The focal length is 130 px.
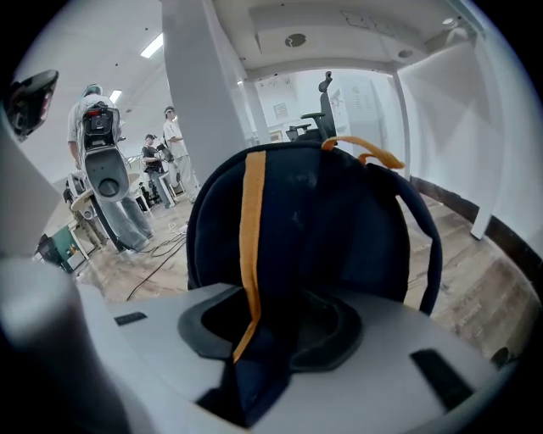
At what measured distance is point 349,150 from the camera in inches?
33.78

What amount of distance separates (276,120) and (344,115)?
4373 mm

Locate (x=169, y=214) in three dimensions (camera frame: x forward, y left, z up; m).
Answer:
(1.793, 1.696, 0.012)

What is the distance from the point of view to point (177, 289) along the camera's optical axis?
14.76 inches

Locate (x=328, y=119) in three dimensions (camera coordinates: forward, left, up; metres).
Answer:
(1.190, -0.656, 1.086)

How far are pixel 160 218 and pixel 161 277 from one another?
188.1 cm

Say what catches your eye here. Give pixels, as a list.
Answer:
- backpack [322, 220]

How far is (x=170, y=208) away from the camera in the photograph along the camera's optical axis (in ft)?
7.762

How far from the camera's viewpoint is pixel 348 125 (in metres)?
0.748

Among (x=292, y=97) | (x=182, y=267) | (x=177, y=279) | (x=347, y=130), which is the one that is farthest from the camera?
(x=292, y=97)

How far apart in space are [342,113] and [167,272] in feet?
5.011

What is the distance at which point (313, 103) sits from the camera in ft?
7.216

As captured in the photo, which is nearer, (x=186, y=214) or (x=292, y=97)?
(x=186, y=214)

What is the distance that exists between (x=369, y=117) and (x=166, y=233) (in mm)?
1957

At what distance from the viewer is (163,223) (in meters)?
1.367

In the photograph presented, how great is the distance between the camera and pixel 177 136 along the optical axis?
1555mm

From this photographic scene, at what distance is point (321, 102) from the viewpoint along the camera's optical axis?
125.3cm

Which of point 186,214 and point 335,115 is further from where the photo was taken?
point 186,214
